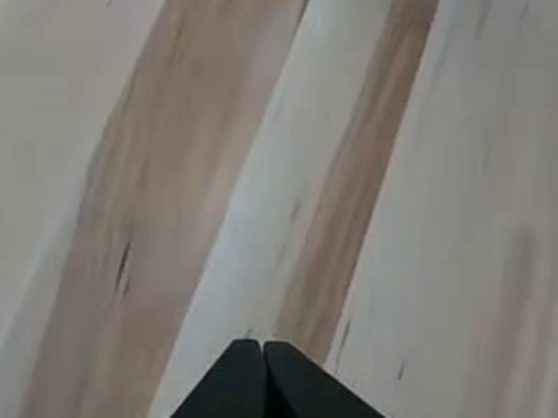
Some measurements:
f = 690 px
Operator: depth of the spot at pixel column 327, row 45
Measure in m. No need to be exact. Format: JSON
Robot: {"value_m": 0.24}
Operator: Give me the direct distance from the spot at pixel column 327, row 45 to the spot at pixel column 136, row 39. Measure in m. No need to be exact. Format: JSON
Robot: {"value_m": 0.06}
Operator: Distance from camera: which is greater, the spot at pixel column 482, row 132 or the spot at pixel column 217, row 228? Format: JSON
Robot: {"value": "spot at pixel column 482, row 132"}
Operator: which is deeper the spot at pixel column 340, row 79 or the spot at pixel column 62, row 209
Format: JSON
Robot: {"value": "spot at pixel column 340, row 79"}
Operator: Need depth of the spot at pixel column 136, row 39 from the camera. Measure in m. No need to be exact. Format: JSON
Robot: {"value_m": 0.22}
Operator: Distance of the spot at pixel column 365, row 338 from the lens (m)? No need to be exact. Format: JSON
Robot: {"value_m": 0.21}
